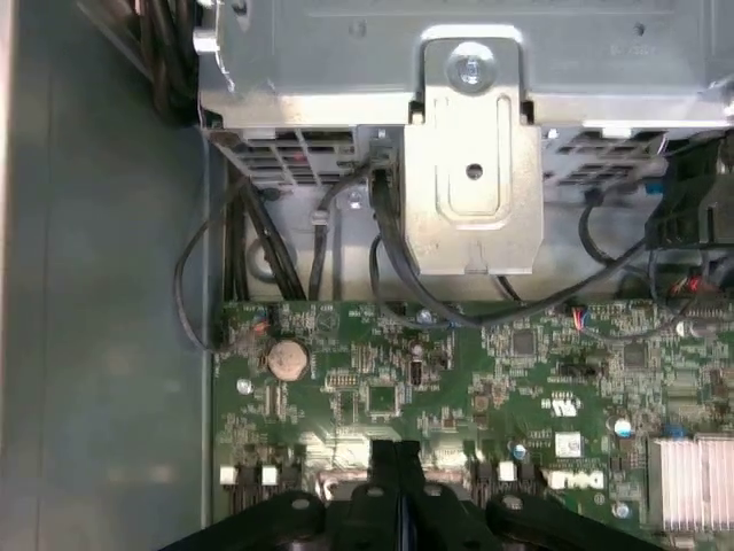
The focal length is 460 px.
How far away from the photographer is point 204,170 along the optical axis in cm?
23.3

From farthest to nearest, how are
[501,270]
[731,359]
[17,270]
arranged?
[731,359], [501,270], [17,270]

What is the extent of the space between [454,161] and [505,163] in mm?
18

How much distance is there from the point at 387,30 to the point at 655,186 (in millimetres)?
161

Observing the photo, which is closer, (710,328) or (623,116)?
(623,116)

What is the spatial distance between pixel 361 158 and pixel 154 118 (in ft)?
0.28

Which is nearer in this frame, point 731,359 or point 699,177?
point 699,177

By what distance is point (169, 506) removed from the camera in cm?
19.0

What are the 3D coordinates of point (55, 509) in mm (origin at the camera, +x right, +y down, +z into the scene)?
(-78, 58, 114)

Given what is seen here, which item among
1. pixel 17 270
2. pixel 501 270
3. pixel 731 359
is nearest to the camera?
pixel 17 270

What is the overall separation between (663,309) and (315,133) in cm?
19.9

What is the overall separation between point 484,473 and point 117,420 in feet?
0.55

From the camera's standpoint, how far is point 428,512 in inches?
3.99

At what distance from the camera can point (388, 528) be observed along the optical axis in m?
0.09

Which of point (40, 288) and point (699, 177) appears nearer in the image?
point (40, 288)

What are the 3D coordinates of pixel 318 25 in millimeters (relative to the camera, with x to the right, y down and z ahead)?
(-16, -91, 161)

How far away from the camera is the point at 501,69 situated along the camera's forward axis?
0.16 meters

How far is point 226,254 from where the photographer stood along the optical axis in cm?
25.2

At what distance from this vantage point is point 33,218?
109 millimetres

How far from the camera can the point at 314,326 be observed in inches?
9.35

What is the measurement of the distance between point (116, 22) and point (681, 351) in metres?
0.29

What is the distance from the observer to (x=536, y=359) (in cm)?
23.6

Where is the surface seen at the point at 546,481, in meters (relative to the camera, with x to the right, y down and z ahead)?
(0.089, 0.098, 0.219)
